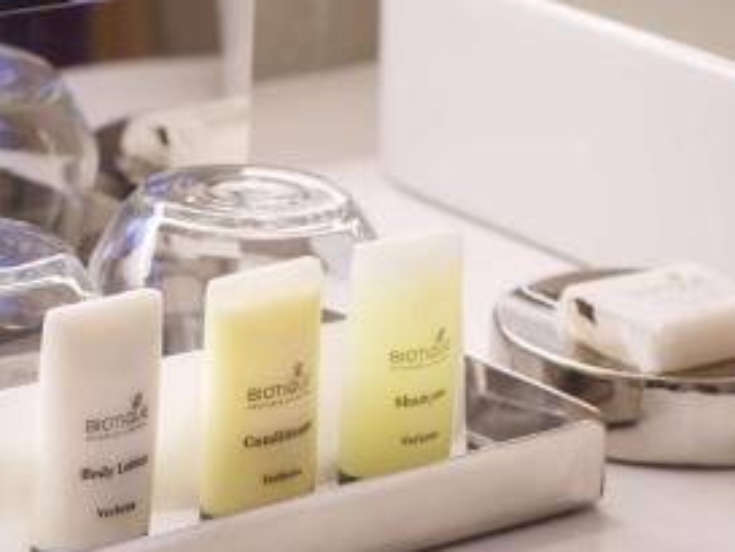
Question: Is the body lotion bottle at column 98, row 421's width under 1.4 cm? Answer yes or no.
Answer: no

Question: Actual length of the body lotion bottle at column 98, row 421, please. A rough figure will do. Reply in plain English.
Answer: It comes to about 7 cm.

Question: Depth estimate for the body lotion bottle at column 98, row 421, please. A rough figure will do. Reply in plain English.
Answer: 111 cm from the camera.

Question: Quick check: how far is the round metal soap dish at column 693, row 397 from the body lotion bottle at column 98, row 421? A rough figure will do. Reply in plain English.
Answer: Best guess: 20 cm.

